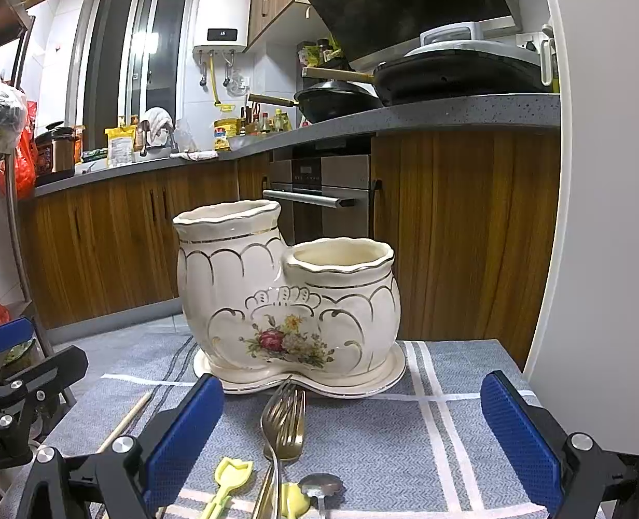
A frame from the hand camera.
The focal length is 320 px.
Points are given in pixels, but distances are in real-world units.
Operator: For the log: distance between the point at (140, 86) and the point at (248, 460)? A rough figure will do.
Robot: around 2.32 m
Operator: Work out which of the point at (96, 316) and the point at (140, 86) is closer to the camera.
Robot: the point at (96, 316)
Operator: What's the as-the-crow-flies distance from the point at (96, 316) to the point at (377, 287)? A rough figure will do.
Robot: around 1.64 m
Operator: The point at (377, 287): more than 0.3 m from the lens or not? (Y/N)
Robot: N
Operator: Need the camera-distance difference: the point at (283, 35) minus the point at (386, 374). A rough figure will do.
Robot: around 1.31 m
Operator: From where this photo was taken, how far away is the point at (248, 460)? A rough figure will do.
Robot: around 0.18 m
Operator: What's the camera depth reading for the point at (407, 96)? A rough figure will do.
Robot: around 0.46 m
